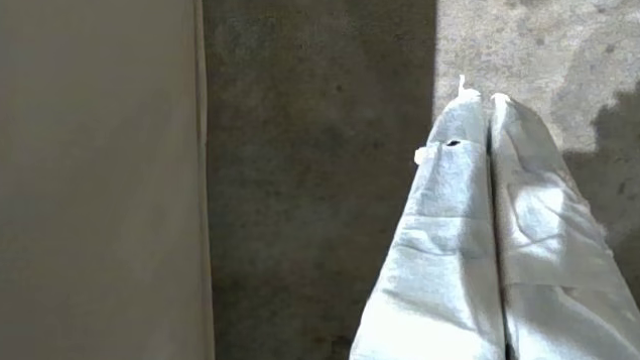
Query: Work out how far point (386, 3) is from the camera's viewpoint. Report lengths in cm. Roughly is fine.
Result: Around 49 centimeters.
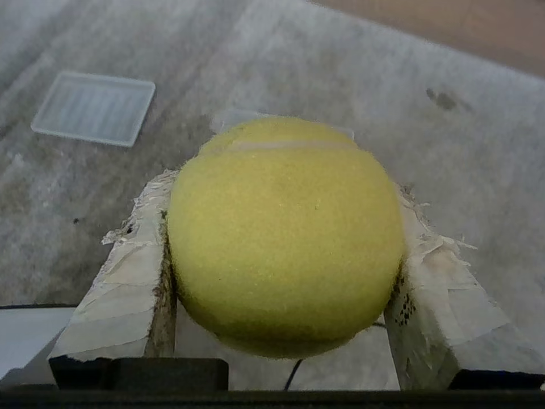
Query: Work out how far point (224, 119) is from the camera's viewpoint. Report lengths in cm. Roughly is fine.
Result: Around 84 centimeters.
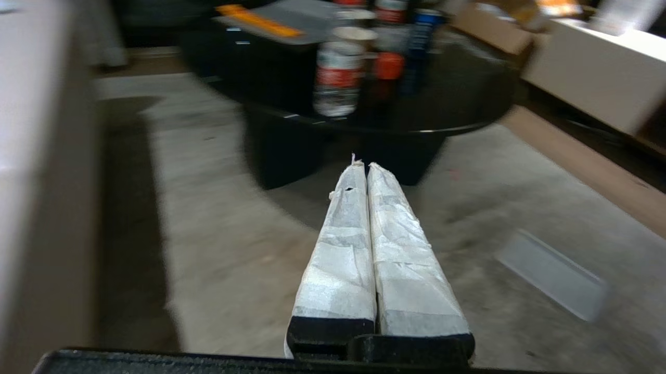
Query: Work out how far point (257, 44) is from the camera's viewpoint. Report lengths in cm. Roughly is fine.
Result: Around 88 centimeters.
